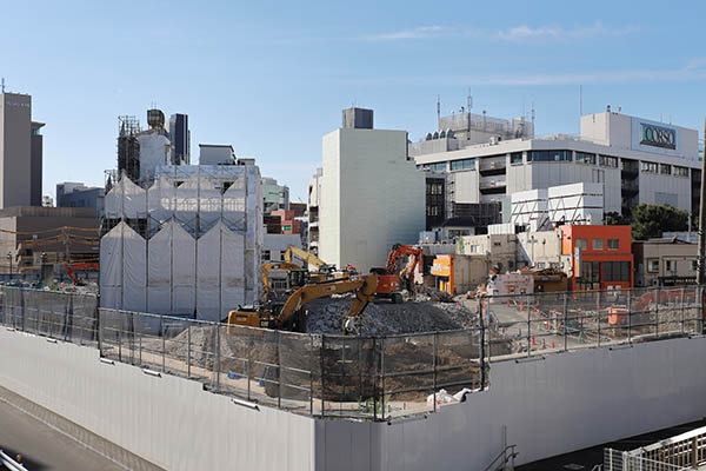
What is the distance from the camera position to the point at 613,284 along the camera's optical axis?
5078 cm

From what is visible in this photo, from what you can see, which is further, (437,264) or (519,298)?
(437,264)

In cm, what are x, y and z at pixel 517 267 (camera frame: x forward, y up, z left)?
(5997, -298, -1511)

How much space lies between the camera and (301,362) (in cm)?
1480

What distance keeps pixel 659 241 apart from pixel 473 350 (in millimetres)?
45198

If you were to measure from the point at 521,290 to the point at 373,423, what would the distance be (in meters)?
35.4

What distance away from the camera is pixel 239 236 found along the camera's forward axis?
133ft

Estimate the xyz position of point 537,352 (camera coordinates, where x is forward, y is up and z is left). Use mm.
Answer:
(19344, -3476, -5467)

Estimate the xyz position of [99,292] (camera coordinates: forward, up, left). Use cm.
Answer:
(4022, -352, 1565)

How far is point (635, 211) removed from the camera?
260 ft

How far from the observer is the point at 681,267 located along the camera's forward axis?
5475 cm

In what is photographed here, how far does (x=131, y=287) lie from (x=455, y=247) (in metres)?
37.2

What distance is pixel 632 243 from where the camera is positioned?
55344mm

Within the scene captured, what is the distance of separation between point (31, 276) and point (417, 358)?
58844mm

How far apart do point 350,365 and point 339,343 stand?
0.55m

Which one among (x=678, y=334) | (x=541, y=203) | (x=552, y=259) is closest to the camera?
(x=678, y=334)

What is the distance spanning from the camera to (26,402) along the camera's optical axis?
27266 mm

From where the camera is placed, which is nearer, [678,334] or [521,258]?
[678,334]

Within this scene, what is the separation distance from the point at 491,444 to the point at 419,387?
3.47m

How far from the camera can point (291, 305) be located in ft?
104

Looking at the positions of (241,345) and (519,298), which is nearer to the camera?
(241,345)

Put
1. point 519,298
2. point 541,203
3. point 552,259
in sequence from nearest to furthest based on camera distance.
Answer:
point 519,298 → point 552,259 → point 541,203

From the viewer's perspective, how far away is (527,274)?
48094 mm
